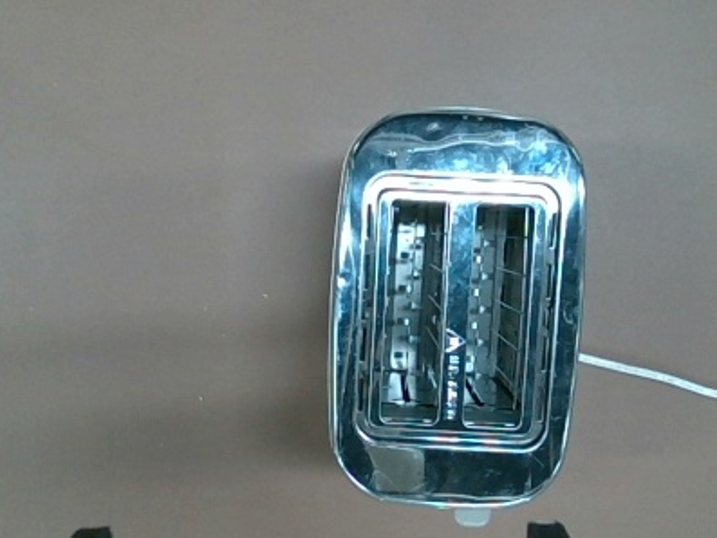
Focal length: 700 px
> What's the distance from my viewpoint to the spot at pixel (434, 8) (m)?
0.595 m
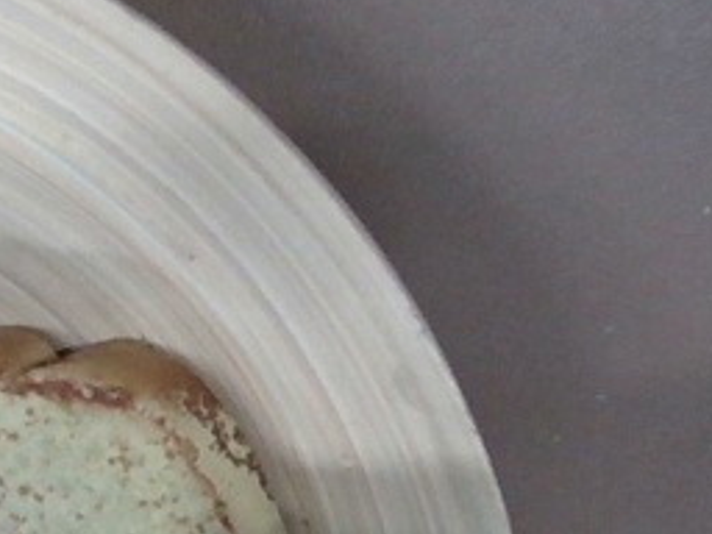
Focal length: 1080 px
> What's the distance from my viewpoint to the spot at pixel (638, 248) (m)?
0.218 m
